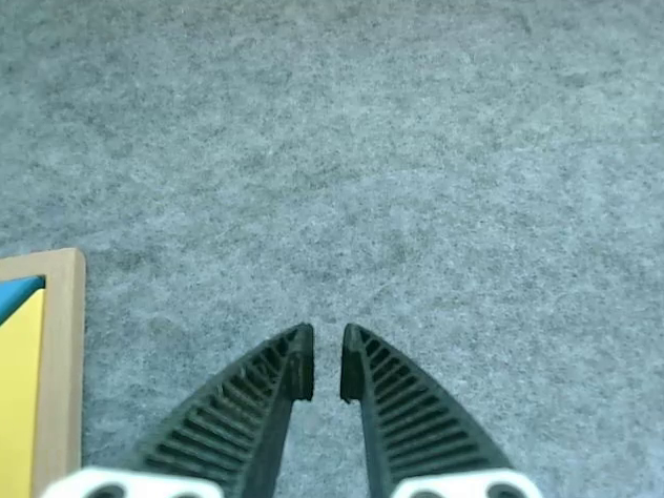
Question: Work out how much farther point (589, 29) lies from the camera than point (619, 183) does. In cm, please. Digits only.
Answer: 4.2

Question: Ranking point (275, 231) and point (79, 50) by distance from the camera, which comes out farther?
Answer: point (79, 50)

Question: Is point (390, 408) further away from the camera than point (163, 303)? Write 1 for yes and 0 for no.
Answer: 0

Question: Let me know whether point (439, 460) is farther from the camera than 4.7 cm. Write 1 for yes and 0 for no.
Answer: 1

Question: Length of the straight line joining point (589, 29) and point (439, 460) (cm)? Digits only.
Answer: 24.2

